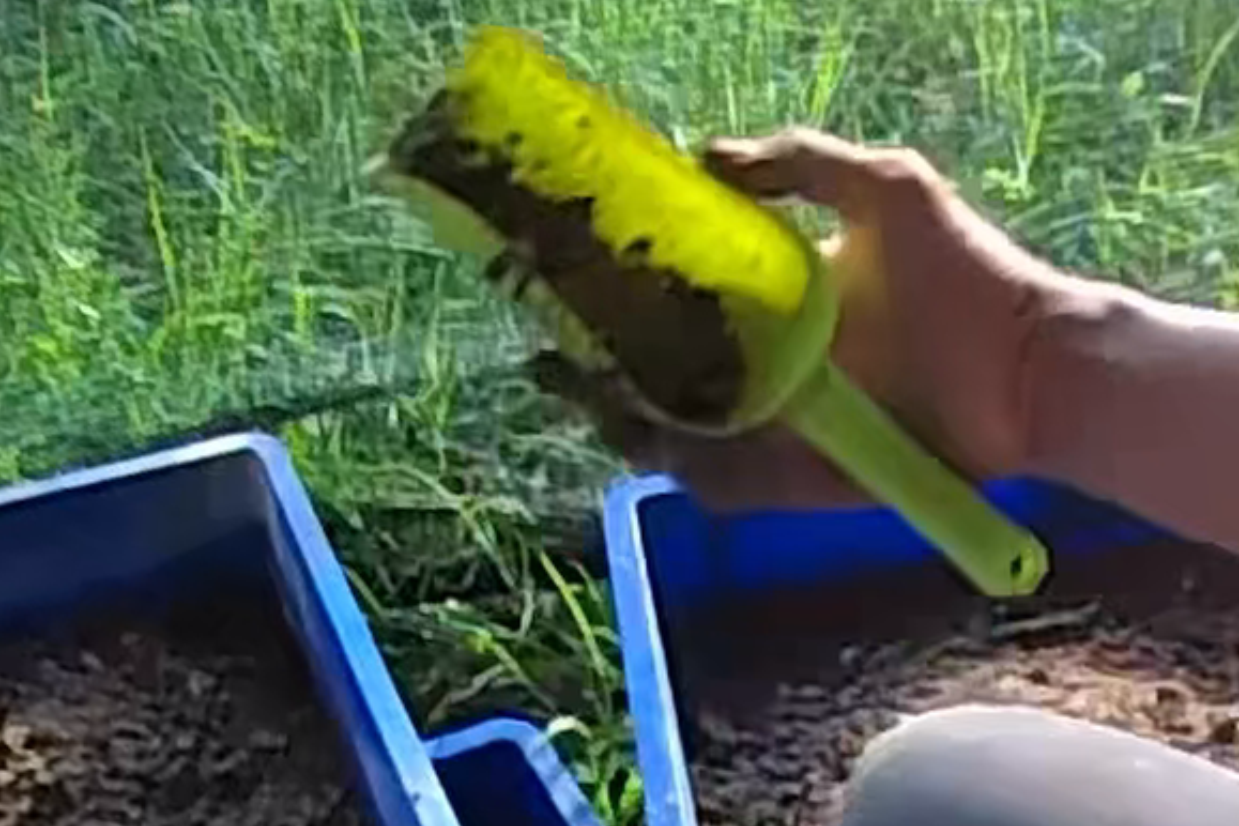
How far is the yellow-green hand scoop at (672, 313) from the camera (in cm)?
49.0
